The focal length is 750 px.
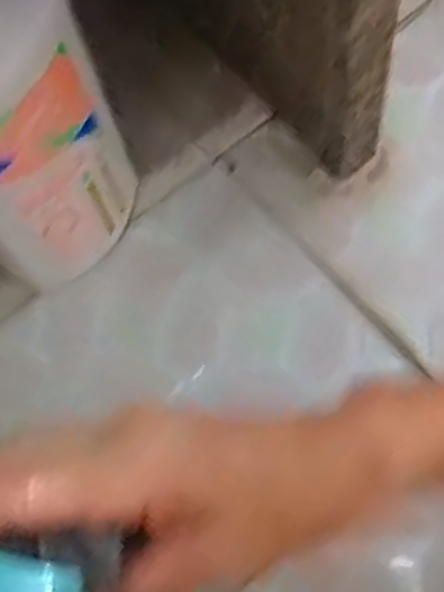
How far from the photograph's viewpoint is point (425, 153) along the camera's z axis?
1.864ft

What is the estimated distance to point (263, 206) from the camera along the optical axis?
555 mm

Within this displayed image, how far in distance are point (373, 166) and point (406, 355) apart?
151 mm

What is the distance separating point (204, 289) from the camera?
52.6cm

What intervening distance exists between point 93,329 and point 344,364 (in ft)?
0.562

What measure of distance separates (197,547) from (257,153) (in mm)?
391

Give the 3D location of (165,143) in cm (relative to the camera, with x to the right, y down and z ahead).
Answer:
(-4.0, -11.0, 58.7)

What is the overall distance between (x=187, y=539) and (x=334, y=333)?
301mm

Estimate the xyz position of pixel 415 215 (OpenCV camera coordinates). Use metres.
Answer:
(0.142, -0.058, 0.554)

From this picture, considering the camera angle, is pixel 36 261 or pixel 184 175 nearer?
pixel 36 261

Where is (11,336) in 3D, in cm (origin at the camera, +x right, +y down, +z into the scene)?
(-14.1, 2.9, 52.6)

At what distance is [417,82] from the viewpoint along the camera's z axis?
1.911ft

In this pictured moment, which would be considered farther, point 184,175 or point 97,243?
point 184,175

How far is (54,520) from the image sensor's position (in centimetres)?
21.6

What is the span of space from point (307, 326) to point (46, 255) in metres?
0.176

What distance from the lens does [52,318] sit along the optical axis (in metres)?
0.527

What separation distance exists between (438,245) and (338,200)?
0.080 m

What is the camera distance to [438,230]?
547 mm

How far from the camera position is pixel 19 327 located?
20.79 inches

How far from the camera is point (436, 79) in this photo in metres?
0.581
